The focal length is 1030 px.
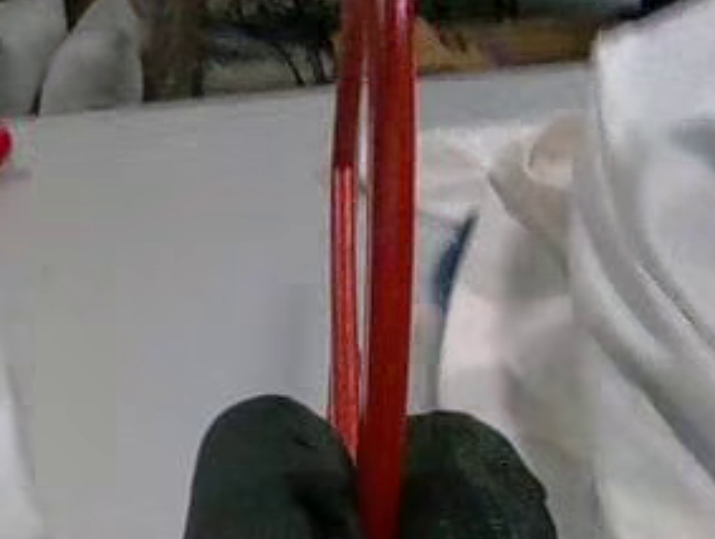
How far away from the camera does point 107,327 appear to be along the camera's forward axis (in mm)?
407

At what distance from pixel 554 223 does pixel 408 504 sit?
11.75 inches

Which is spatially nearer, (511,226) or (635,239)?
(635,239)

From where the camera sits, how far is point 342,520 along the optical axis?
7.0cm

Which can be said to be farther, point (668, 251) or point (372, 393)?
point (668, 251)

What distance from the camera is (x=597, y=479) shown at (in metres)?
0.230

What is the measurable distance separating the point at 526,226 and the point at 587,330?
0.132 meters

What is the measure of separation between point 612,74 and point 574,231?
4.8 cm

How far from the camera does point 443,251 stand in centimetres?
44.7

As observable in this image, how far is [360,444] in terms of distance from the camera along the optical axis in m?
0.077

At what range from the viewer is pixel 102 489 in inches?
12.03

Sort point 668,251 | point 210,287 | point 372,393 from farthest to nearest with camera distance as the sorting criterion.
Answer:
point 210,287
point 668,251
point 372,393

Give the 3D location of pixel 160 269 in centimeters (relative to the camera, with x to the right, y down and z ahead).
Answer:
(-8.9, 0.1, 45.6)

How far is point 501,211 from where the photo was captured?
1.243 ft

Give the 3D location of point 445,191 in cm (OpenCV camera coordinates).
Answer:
(4.0, -3.5, 48.6)

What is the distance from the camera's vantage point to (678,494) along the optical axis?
22.0 cm

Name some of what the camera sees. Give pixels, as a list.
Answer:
- red wire (372, 137)

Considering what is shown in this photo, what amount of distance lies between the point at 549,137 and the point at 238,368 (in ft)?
0.458
